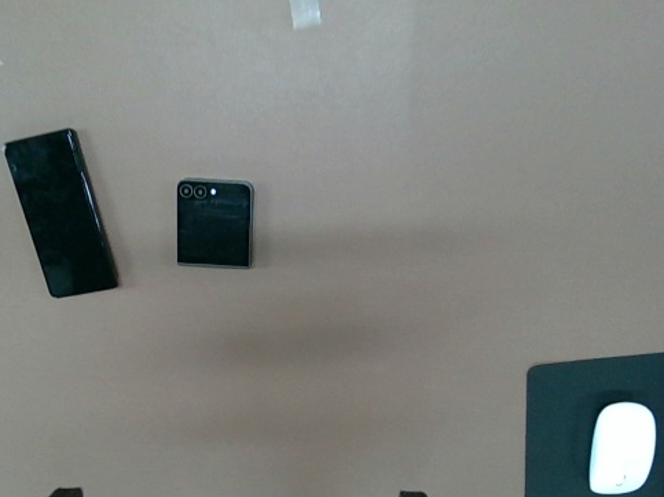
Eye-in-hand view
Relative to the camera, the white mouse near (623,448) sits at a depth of 21.8 inches.
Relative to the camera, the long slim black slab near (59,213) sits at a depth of 20.2 inches.
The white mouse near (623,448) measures 2.5 inches across.
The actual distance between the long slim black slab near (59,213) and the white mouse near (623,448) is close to 24.5 inches.
